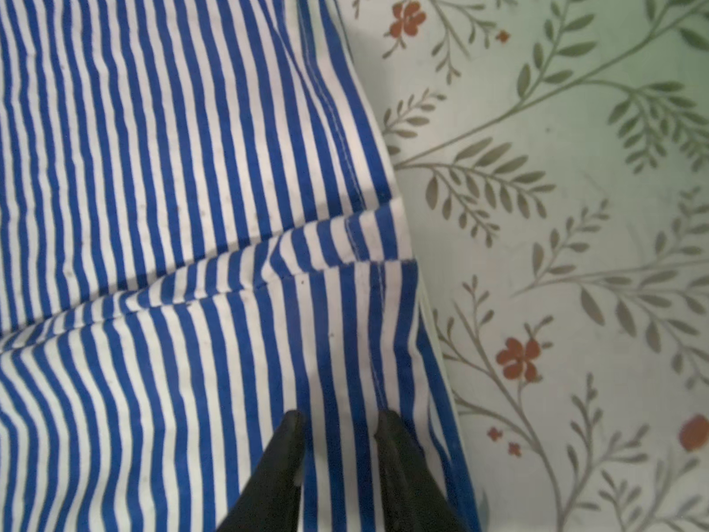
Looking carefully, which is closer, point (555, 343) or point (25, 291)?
point (555, 343)

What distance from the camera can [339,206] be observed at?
0.102 m

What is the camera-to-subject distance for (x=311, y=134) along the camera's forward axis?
4.10 inches

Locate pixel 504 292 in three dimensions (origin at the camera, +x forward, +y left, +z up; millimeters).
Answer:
(97, -47, -8)

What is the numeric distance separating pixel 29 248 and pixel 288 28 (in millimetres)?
139

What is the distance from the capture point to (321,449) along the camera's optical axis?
102 mm

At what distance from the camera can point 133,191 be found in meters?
0.115

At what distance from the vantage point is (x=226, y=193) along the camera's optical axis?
0.356ft

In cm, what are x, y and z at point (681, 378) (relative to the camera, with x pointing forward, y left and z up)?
(8.9, -9.3, -3.0)

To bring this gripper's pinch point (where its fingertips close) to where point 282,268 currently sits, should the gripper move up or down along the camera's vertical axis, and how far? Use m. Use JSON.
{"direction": "up", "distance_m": 0.047}

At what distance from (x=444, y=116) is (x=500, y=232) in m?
0.041

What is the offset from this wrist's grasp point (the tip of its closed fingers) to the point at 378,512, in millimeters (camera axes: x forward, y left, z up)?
(4, -13, -27)

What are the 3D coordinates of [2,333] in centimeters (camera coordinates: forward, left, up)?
(12.3, 15.3, -2.7)

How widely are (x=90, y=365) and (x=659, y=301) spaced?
0.638 feet

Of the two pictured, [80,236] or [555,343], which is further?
[80,236]

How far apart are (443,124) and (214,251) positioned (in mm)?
92

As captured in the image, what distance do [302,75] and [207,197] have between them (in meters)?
0.055

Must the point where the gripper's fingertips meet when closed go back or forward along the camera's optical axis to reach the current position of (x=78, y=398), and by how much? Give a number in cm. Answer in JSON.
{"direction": "forward", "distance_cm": 1.9}

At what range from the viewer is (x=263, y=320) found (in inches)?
4.12

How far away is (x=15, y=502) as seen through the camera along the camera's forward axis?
118mm

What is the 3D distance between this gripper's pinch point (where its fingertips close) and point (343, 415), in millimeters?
6

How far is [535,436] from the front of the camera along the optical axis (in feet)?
0.309

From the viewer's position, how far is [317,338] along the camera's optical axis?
102mm
